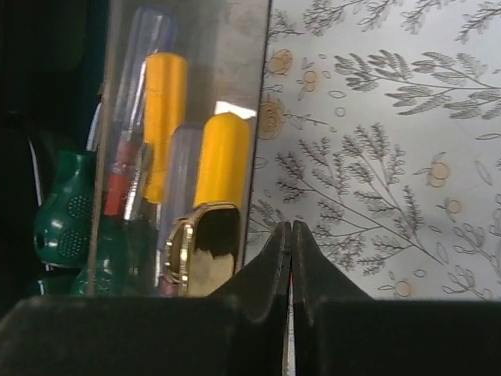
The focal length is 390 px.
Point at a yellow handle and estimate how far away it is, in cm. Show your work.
Pixel: (166, 68)
Edges: (162, 201), (167, 53)
Size in pixels = √((167 − 162)² + (201 − 53)²) = 148 px
True size ≈ 6.7 cm
Distance = focal length × true size ÷ size in pixels = 390 × 6.7 ÷ 148 = 17.7 cm
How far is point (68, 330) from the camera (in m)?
0.03
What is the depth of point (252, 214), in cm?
27.6
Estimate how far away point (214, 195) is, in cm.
15.7
